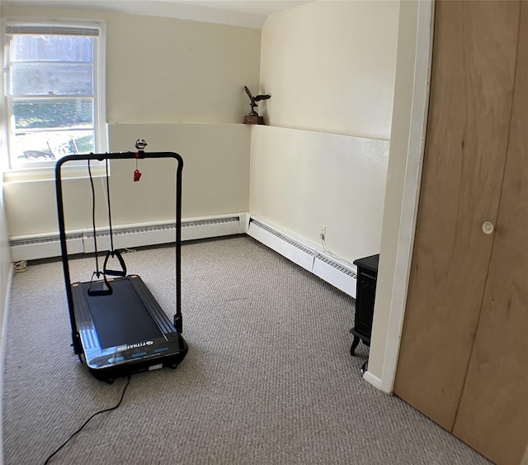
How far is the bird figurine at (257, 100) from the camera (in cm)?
445.1
